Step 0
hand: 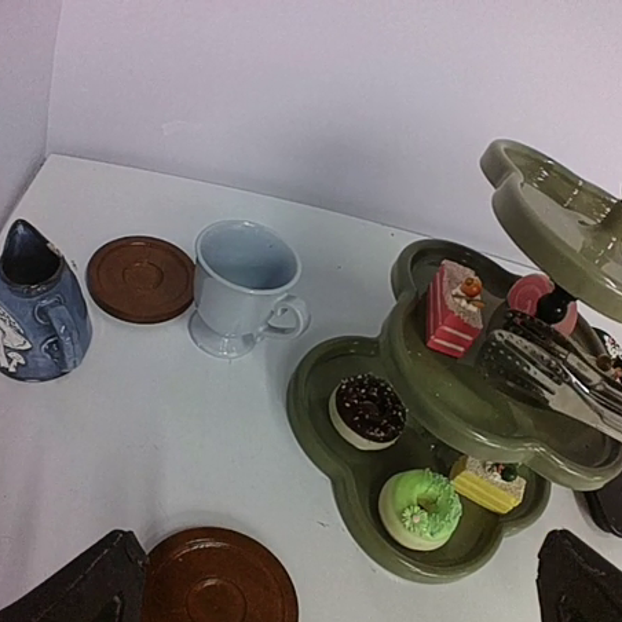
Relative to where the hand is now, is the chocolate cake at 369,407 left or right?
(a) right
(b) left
(a) right
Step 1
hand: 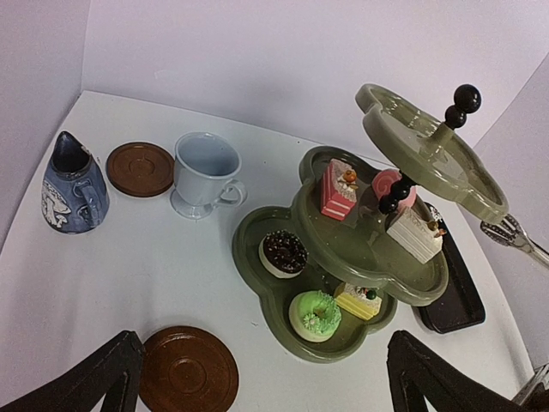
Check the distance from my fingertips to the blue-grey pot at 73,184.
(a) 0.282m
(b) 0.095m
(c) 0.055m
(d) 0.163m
(a) 0.282m
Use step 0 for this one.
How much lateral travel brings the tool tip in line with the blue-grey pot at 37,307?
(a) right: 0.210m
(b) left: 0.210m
(b) left: 0.210m
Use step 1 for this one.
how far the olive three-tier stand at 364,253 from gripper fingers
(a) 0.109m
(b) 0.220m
(b) 0.220m
